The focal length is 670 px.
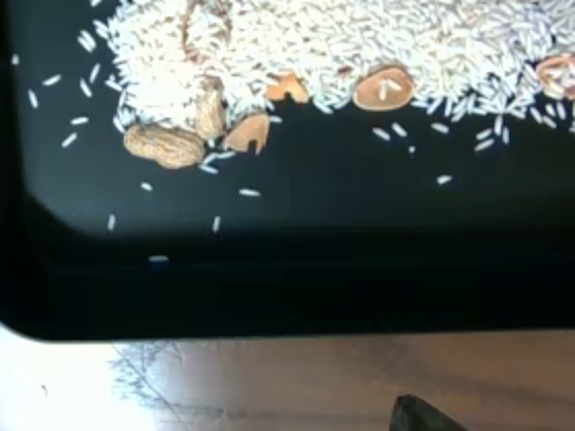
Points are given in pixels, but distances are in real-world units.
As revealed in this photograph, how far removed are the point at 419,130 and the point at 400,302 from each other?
0.059 m

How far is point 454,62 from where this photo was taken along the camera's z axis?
0.235 m

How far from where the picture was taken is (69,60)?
0.216 meters

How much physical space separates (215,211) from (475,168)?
0.091 meters

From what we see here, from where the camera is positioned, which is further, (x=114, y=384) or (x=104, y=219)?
(x=114, y=384)

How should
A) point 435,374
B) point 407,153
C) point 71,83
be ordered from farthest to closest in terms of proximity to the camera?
point 435,374 > point 407,153 > point 71,83

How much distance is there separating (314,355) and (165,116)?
4.26 inches

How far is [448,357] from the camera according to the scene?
0.273 metres

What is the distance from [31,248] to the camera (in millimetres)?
229

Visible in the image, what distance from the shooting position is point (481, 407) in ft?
0.922

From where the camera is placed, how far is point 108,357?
0.826 feet

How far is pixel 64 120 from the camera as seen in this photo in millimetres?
221

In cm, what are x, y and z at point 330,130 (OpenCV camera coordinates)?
(1.4, -2.9, 23.7)

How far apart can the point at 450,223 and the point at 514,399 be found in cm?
7.9

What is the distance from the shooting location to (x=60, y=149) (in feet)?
0.735

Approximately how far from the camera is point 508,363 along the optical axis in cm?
27.7

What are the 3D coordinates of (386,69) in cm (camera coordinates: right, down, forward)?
(3.1, -4.8, 23.1)

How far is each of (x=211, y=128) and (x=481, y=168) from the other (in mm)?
95

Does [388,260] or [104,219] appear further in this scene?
[388,260]

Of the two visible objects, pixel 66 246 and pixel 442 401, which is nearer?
pixel 66 246

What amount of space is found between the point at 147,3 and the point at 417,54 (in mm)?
90

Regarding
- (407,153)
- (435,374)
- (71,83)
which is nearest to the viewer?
(71,83)

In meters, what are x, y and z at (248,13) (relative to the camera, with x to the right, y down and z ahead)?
(-0.013, -0.065, 0.218)
